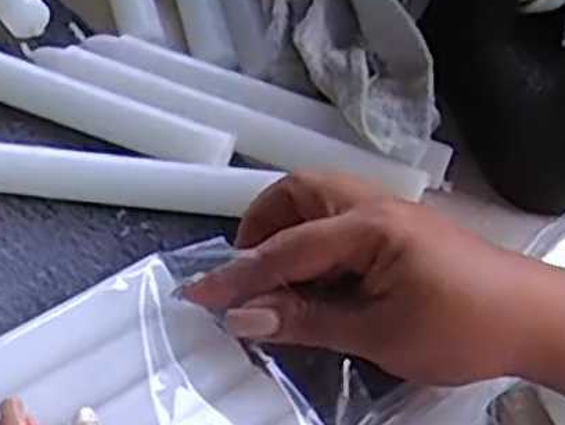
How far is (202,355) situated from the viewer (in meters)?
0.355

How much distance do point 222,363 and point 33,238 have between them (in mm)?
109

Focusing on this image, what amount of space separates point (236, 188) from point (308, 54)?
0.279 ft

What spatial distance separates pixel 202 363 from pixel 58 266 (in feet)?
0.283

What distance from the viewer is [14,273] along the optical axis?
15.42 inches

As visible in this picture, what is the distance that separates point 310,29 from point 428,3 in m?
0.061

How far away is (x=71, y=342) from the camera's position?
0.350 metres

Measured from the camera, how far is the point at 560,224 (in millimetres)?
447

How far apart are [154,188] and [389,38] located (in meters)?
0.138

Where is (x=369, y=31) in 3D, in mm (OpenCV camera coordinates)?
(43, -89, 460)

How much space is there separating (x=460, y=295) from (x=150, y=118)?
7.16 inches

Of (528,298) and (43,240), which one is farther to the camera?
(43,240)

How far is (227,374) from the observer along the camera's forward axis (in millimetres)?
352

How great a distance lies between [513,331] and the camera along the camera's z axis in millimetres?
330

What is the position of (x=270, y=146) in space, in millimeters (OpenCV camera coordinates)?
(-6, -32, 442)

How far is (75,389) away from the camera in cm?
34.0

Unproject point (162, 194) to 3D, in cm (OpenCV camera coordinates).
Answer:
(-5.4, -0.8, 41.8)

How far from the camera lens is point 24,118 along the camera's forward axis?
449mm

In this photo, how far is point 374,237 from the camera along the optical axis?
335 millimetres
